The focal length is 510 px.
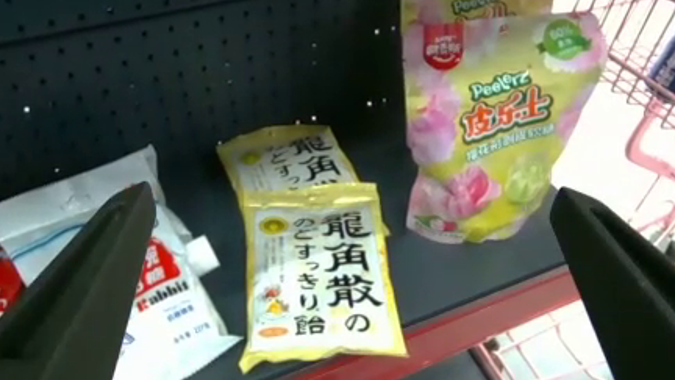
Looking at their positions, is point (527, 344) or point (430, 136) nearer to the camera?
point (430, 136)

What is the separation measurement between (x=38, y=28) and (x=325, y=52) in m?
0.282

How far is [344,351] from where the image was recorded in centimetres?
40.0

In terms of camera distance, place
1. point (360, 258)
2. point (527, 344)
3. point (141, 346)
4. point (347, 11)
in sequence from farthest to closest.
point (527, 344), point (347, 11), point (360, 258), point (141, 346)

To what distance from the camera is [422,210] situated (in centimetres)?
49.9

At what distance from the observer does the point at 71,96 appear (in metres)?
0.486

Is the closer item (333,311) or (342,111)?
(333,311)

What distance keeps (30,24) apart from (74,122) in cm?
10.1

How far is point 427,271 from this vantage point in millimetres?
486

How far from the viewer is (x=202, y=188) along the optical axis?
549mm

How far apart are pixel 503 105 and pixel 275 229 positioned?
0.230 meters

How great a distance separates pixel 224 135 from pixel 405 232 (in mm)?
236

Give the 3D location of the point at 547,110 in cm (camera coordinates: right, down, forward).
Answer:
(18.0, -6.7, 45.1)

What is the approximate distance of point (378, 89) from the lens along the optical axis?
0.644 metres

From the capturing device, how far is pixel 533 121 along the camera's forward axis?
456 mm

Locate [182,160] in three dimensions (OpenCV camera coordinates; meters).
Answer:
(-0.178, -0.033, 0.581)

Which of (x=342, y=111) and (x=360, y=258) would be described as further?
(x=342, y=111)

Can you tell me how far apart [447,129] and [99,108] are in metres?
0.337

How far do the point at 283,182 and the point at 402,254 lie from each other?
144mm

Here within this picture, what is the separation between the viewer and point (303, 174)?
0.546 metres

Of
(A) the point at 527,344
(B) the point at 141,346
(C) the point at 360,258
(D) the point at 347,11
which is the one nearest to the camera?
(B) the point at 141,346

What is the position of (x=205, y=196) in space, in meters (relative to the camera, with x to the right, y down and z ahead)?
(-0.141, 0.008, 0.541)

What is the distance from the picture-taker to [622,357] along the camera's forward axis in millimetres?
102
